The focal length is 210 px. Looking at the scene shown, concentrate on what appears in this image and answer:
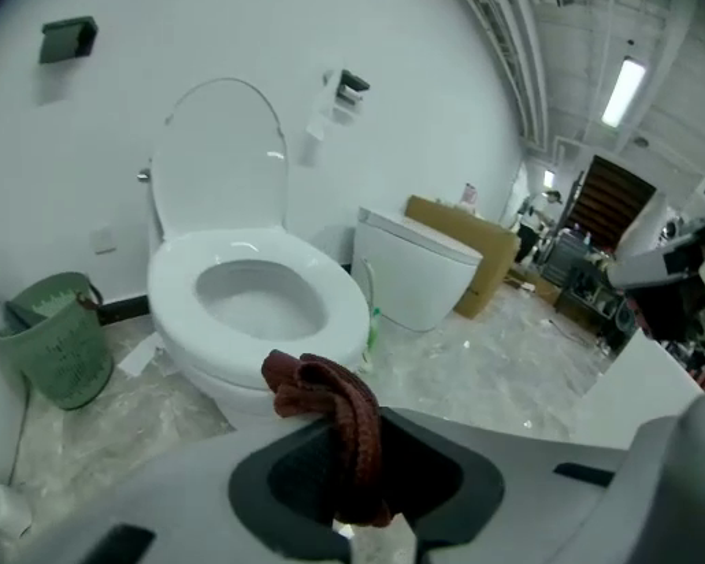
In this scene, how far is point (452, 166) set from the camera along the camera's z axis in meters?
1.773

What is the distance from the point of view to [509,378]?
33.94 inches

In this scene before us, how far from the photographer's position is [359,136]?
1053mm

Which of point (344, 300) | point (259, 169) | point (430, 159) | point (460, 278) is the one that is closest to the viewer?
point (344, 300)

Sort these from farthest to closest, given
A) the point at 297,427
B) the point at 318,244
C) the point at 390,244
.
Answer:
the point at 318,244, the point at 390,244, the point at 297,427

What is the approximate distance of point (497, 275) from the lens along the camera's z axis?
124.0cm

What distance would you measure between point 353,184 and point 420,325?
2.957 ft

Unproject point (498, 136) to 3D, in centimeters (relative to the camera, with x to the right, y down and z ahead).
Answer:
(192.9, -203.1, 215.3)

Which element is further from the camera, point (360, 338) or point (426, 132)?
point (426, 132)

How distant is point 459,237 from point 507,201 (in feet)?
11.946

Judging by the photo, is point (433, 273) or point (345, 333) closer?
point (345, 333)

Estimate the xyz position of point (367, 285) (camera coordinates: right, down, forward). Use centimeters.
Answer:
(8.9, 1.9, 122.3)

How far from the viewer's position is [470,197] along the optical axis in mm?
1564

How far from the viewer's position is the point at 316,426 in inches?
2.88

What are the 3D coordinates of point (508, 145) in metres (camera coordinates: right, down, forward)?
(2.390, -2.212, 2.489)

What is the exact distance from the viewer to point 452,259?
843mm

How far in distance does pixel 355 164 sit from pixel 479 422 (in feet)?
4.624

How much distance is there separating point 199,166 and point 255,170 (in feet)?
0.486

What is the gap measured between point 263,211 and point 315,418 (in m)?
0.598

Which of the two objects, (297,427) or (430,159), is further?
(430,159)

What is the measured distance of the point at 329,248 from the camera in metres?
1.304

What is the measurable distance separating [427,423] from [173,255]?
18.92 inches

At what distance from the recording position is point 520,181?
3.522m
